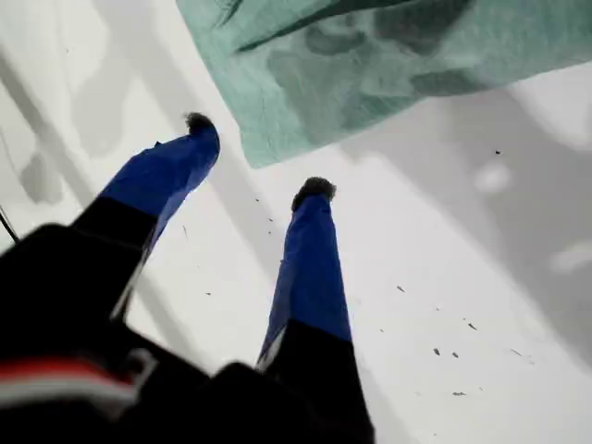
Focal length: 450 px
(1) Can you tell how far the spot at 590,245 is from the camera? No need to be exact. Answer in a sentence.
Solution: In camera coordinates, the spot at 590,245 has a depth of 17 cm.
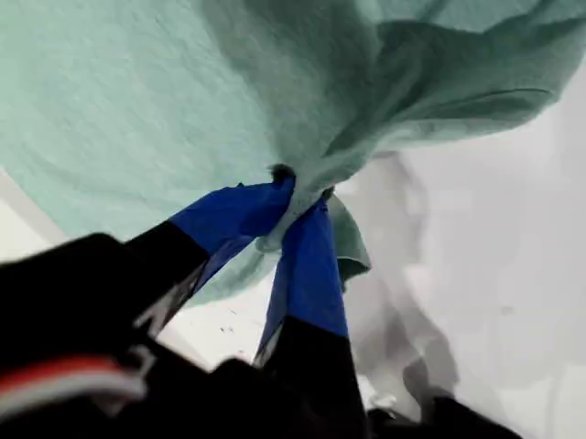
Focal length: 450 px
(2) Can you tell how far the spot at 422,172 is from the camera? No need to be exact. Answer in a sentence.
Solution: In camera coordinates, the spot at 422,172 has a depth of 22 cm.
